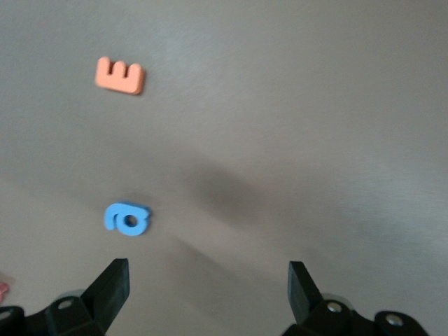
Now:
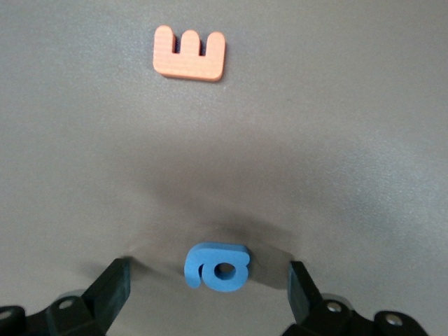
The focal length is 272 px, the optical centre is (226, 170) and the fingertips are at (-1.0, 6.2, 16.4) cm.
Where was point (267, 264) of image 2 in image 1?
[163, 222]
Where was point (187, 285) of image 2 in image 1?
[105, 227]
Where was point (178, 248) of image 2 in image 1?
[103, 200]
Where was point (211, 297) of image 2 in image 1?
[119, 238]
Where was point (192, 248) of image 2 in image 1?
[112, 204]
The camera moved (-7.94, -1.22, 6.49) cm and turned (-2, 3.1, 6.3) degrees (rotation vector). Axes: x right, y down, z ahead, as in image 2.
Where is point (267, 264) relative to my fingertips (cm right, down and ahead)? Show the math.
In image 1: (163, 222)
Lens distortion: small
Without the rotation = (163, 222) rotated by (2, -3.1, -6.3) degrees = (153, 220)
Disparity in x = 153 - 267 = -114 px
Pixels from centre = 153 - 226 = -73 px
Depth = (focal length * move right - pixels from centre * move ahead) / disparity = (272 * (-7.94) - (-73) * 6.49) / (-114) = (-2159.68 - (-473.77)) / (-114) = -1685.91 / (-114) = 14.8 cm
Right of the camera = (x - centre x) * depth / focal length = (267 - 226) * 14.8 / 272 = 2.2 cm
Down from the camera = (y - centre y) * depth / focal length = (264 - 170) * 14.8 / 272 = 5.1 cm
From the fingertips = (right, down, depth) - fingertips = (2.2, 5.1, 14.8) - (-1.0, 6.2, 16.4) = (3.2, -1.1, -1.6) cm
Between the fingers? maybe
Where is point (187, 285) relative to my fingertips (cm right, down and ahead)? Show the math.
In image 1: (105, 227)
Lens distortion: small
Without the rotation = (105, 227) rotated by (2, -3.1, -6.3) degrees = (95, 232)
Disparity in x = 95 - 187 = -92 px
Pixels from centre = 95 - 226 = -131 px
Depth = (focal length * move right - pixels from centre * move ahead) / disparity = (272 * (-7.94) - (-131) * 6.49) / (-92) = (-2159.68 - (-850.19)) / (-92) = -1309.49 / (-92) = 14.2 cm
Right of the camera = (x - centre x) * depth / focal length = (187 - 226) * 14.2 / 272 = -2.0 cm
Down from the camera = (y - centre y) * depth / focal length = (285 - 170) * 14.2 / 272 = 6.0 cm
From the fingertips = (right, down, depth) - fingertips = (-2.0, 6.0, 14.2) - (-1.0, 6.2, 16.4) = (-1.0, -0.2, -2.2) cm
Between the fingers? yes
